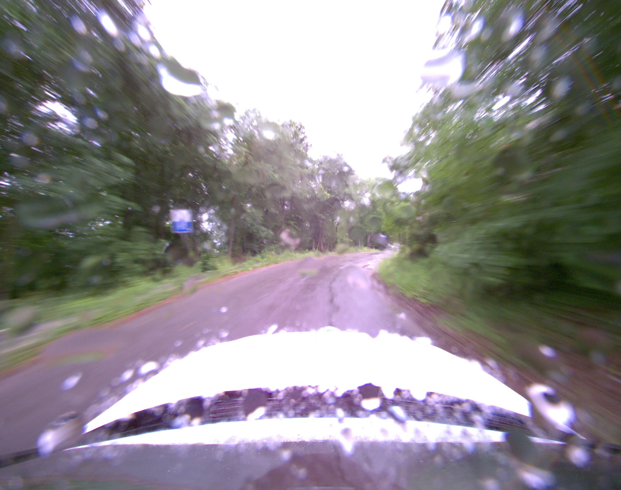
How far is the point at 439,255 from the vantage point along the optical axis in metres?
4.31

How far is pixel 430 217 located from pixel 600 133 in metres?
7.34

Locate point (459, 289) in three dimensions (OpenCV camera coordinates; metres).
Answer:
(3.08, 0.97, 4.96)

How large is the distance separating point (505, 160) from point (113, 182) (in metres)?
11.5

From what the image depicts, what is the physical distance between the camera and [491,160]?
4099mm

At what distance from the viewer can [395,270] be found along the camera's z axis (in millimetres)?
9103

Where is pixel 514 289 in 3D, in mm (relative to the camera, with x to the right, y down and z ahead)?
(3743, 848, 4347)

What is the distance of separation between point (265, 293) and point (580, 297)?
668cm

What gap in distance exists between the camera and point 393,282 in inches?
318

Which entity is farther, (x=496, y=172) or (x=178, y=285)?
(x=178, y=285)

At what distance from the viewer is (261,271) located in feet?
41.9

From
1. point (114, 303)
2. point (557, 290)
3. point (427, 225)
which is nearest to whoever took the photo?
point (557, 290)

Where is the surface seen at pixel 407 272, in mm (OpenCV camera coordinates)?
(3146, 979, 7867)

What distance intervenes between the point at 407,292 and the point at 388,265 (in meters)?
3.77

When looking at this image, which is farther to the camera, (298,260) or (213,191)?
(298,260)

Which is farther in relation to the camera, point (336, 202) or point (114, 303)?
point (336, 202)

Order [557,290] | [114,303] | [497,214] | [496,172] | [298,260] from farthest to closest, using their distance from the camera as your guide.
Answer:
1. [298,260]
2. [114,303]
3. [497,214]
4. [496,172]
5. [557,290]

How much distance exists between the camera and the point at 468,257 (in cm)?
395

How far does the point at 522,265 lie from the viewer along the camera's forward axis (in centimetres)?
412

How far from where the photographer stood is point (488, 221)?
365 centimetres

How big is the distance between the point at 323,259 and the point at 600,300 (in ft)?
65.8

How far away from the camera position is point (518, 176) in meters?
3.69

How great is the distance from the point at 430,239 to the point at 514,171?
5.76m
